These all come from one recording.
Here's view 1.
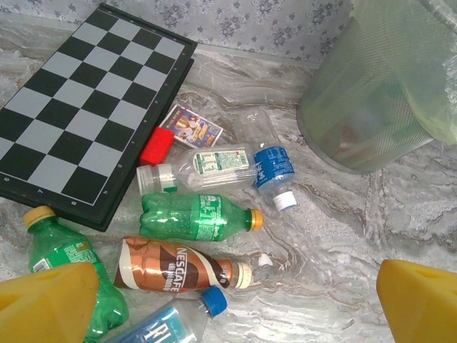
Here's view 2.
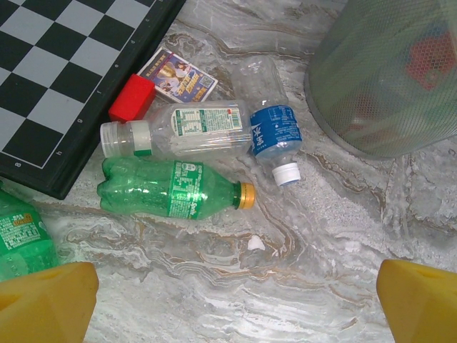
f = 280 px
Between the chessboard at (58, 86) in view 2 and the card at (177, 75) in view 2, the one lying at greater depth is the card.
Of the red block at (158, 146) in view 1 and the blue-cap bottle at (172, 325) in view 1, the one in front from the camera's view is the blue-cap bottle.
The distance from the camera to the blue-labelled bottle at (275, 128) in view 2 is 32 centimeters.
